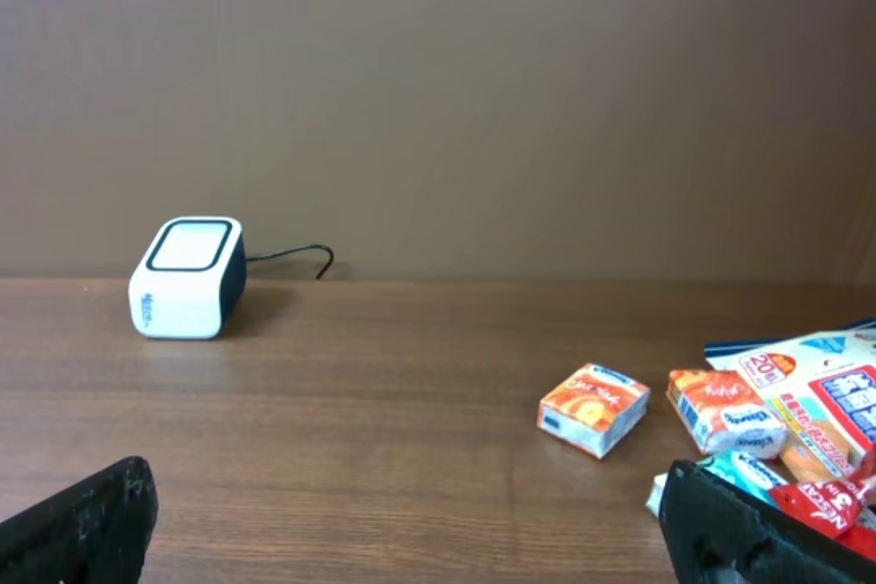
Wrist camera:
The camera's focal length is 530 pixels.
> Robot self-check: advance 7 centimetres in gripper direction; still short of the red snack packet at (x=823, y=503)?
yep
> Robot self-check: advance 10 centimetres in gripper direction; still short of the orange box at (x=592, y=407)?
yep
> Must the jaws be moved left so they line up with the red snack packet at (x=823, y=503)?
nope
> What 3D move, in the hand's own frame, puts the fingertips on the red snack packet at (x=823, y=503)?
right: 22.6 centimetres, down: 15.3 centimetres, forward: 14.1 centimetres
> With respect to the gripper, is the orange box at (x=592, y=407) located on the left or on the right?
right
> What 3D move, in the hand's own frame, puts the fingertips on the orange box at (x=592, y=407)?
right: 12.7 centimetres, down: 15.6 centimetres, forward: 22.9 centimetres
